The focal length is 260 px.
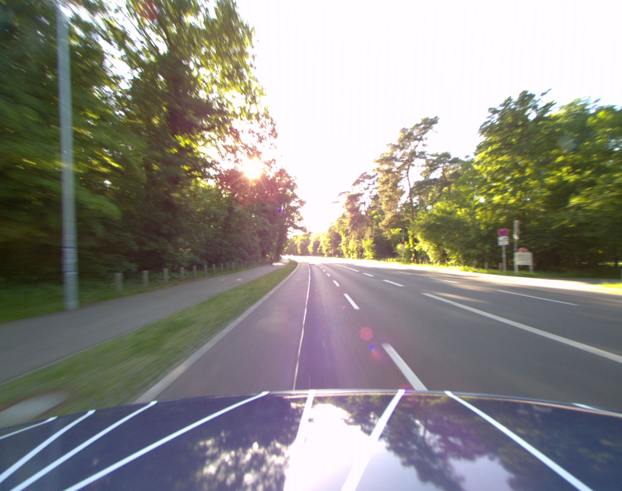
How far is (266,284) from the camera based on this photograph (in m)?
15.2

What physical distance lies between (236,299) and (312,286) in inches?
188

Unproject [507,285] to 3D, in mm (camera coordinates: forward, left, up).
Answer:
(12106, -9093, -1887)

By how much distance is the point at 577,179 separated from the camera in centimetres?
2448

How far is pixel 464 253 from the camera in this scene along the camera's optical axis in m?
26.0

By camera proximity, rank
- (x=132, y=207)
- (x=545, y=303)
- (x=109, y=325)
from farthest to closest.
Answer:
(x=132, y=207) > (x=545, y=303) > (x=109, y=325)

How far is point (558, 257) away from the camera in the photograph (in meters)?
20.4

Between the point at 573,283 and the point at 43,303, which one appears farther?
the point at 573,283

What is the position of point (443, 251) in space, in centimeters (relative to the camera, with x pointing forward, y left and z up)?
(3038, -1532, -72)

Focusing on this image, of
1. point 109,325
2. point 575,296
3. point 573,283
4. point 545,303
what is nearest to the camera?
point 109,325

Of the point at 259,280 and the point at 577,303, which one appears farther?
the point at 259,280

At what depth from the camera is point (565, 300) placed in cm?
835

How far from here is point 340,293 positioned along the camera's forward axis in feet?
36.7

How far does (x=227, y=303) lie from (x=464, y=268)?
77.1ft

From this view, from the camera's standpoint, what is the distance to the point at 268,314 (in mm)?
7607

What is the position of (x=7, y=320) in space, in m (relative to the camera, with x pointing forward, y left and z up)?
(6.38, 7.38, -1.83)

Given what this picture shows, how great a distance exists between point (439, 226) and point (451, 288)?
20807 millimetres

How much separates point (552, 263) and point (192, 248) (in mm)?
28142

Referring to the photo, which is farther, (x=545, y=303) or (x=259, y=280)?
(x=259, y=280)

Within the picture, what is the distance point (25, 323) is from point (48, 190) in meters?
3.42

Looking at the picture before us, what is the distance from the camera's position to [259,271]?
26982 mm

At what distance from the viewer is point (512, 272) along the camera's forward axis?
65.8ft

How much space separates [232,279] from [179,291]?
19.9 feet
